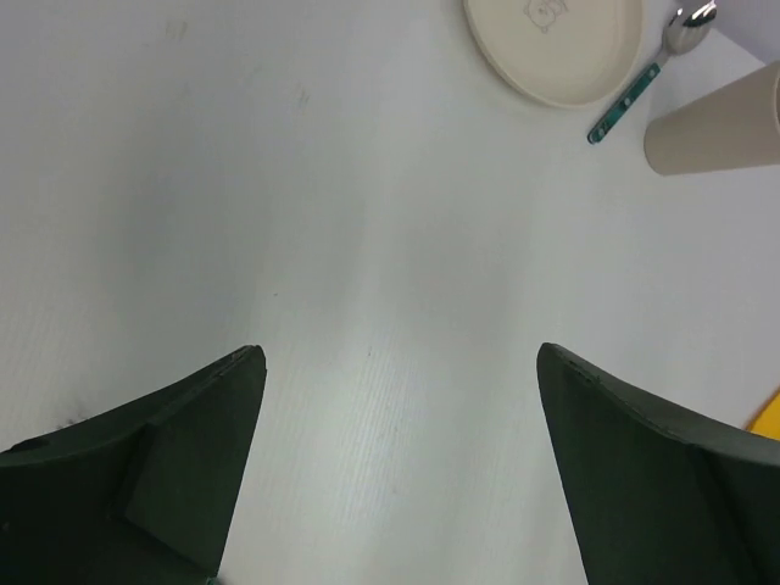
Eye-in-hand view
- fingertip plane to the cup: 11 inches
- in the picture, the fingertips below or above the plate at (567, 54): below
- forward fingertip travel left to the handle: 14 inches
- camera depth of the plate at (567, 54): 17 inches
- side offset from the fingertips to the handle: 9 inches right
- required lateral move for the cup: right
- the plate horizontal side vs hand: right
